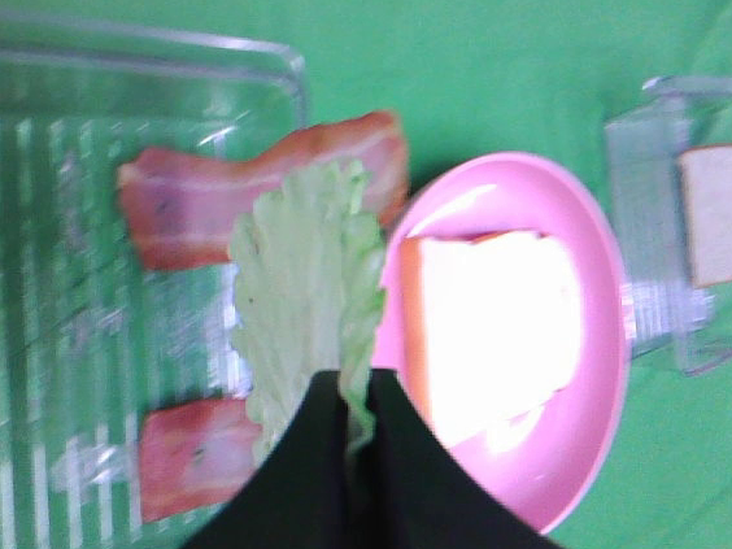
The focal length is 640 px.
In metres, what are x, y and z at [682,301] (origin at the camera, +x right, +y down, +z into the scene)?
(0.250, 0.021, 0.521)

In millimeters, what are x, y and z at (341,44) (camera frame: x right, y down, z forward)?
(-12, -119, 327)

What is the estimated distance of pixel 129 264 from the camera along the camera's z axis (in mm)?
258

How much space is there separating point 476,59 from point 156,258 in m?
0.234

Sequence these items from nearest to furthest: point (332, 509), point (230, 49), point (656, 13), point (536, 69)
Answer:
point (332, 509) < point (230, 49) < point (536, 69) < point (656, 13)

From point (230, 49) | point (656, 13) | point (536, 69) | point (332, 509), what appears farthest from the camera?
point (656, 13)

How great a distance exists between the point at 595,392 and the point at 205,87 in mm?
306

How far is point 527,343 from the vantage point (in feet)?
1.200

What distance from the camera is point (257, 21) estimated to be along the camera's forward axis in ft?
0.974

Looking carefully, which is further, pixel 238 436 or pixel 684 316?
pixel 684 316

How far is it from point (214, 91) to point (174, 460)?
0.489 ft

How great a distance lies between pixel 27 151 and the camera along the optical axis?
0.777 ft

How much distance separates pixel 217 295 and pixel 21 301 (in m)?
0.077

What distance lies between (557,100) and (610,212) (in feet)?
0.300

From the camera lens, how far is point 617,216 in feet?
1.532

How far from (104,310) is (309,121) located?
0.132 meters

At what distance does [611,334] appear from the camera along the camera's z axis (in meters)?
0.418

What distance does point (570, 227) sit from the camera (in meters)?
0.402

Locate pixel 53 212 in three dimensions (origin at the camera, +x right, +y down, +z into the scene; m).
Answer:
(-0.119, -0.024, 0.241)

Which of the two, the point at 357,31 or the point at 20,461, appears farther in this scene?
the point at 357,31

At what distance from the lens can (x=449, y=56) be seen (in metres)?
0.374

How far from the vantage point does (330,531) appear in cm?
7.1

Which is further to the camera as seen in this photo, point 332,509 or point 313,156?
point 313,156
